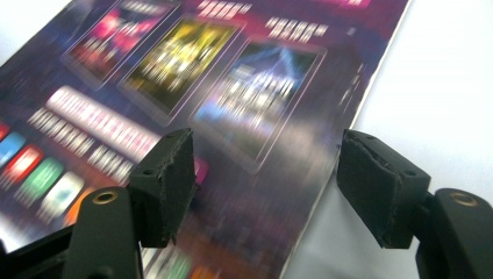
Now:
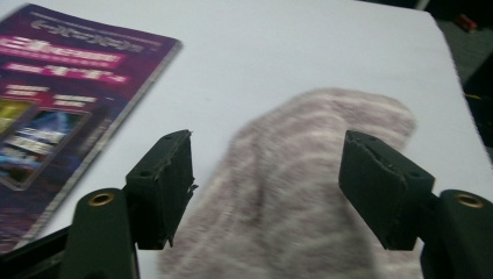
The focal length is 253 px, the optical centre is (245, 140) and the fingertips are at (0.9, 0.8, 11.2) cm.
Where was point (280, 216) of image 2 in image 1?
out of view
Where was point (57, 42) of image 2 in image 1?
out of view
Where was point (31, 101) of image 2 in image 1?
[237, 28]
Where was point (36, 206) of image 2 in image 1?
[288, 199]
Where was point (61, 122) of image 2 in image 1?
[286, 63]
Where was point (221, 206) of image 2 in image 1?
out of view
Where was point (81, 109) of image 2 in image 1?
[312, 45]
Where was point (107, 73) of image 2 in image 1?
out of view
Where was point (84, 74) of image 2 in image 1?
out of view
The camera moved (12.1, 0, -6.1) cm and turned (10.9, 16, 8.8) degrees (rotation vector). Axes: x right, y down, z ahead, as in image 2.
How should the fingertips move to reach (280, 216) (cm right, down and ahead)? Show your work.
In image 1: out of view, so can't triangulate
Estimated depth: about 12.7 cm
Right of the camera = (x - centre x) * depth / focal length = (280 - 245) * 12.7 / 253 = 1.8 cm
Down from the camera = (y - centre y) * depth / focal length = (216 - 140) * 12.7 / 253 = 3.8 cm
Offset = (right, down, depth) - fingertips = (1.8, 3.8, 12.7) - (0.9, 0.8, 11.2) = (0.9, 3.0, 1.5) cm
Would the fingertips close on that exact spot? no
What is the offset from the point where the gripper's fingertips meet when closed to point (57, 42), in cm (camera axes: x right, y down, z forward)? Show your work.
In image 1: out of view, so can't triangulate
Estimated depth: about 24.6 cm
Right of the camera: about -18.5 cm
Down from the camera: about -9.6 cm
Offset = (right, down, depth) - fingertips = (-18.5, -9.6, 24.6) - (0.9, 0.8, 11.2) = (-19.4, -10.4, 13.4) cm
Would the fingertips close on that exact spot? no
